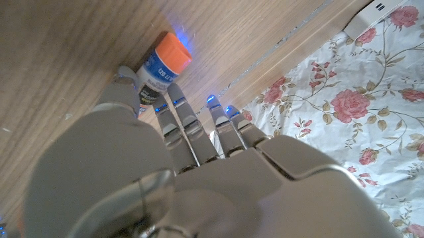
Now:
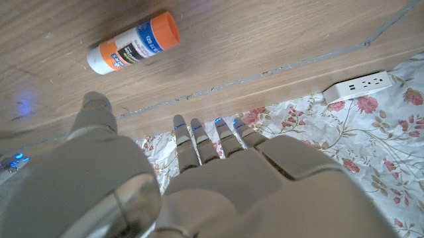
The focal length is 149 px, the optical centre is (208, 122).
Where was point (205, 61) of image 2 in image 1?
[216, 62]
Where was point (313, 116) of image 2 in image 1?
[342, 61]
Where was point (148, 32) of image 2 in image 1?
[158, 65]
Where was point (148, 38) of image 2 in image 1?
[161, 71]
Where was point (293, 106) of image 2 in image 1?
[314, 60]
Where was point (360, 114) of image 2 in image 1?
[399, 31]
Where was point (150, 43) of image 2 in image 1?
[164, 75]
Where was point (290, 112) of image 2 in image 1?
[314, 69]
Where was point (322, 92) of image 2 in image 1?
[343, 31]
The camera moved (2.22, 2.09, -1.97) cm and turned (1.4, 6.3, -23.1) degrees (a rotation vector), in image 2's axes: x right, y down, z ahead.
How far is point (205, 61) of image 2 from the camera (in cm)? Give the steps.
In image 1: (216, 62)
Lens distortion: small, but non-square pixels can throw off triangulation
Depth ≈ 22.4 cm
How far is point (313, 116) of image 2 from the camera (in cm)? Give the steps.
In image 1: (342, 61)
Lens distortion: small, but non-square pixels can throw off triangulation
Depth ≈ 50.4 cm
